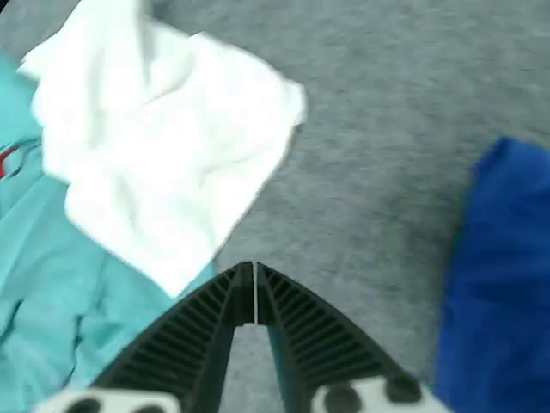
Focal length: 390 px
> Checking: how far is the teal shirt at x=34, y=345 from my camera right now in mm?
291
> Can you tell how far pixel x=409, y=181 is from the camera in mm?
297
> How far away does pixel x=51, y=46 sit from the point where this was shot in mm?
295
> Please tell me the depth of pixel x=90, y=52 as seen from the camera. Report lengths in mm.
282
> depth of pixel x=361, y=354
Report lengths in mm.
87
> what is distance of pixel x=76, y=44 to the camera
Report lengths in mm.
281
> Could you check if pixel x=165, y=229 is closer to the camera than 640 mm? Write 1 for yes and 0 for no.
1
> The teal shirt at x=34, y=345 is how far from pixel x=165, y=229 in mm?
131
